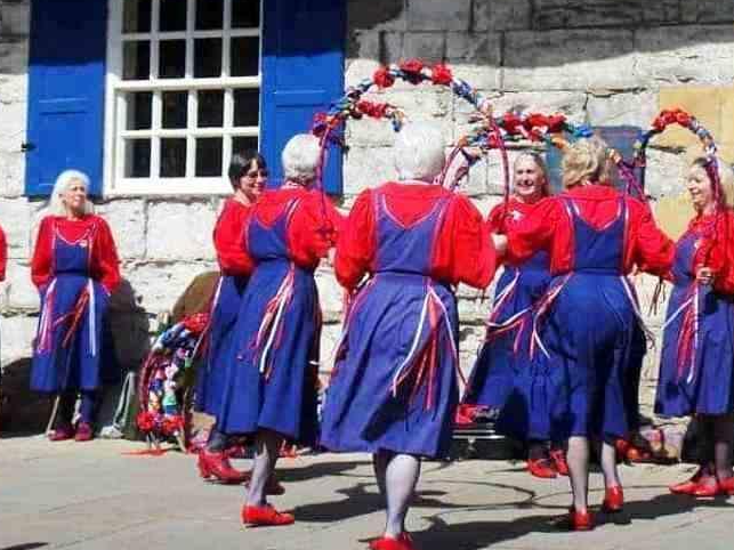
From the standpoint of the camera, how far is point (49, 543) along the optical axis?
9012 mm

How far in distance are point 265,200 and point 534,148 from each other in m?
3.55

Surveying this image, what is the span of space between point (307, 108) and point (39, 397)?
2.88m

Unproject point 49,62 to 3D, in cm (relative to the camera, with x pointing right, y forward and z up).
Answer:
(-223, 1452, 150)

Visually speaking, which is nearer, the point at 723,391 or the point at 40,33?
the point at 723,391

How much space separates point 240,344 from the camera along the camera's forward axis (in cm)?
976

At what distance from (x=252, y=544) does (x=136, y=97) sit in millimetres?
6369

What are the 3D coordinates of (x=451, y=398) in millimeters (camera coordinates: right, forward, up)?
(347, 8444, -509)

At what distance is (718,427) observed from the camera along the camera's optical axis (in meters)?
10.7

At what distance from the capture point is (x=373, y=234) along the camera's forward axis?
27.9ft

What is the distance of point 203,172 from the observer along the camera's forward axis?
14406 millimetres

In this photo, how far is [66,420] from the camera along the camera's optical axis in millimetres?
14014

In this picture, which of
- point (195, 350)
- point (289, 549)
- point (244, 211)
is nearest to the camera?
point (289, 549)

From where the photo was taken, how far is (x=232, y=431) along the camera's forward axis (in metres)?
9.71

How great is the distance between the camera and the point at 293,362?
31.6 feet

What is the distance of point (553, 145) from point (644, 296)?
147cm

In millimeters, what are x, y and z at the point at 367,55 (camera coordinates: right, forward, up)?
(0, 13595, 1454)

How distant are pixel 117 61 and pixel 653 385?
177 inches

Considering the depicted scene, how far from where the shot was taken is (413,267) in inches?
332

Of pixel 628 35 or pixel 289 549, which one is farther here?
pixel 628 35

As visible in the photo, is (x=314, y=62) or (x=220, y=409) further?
(x=314, y=62)

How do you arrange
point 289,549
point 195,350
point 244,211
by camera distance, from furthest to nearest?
point 195,350 → point 244,211 → point 289,549

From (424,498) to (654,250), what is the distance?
200 centimetres
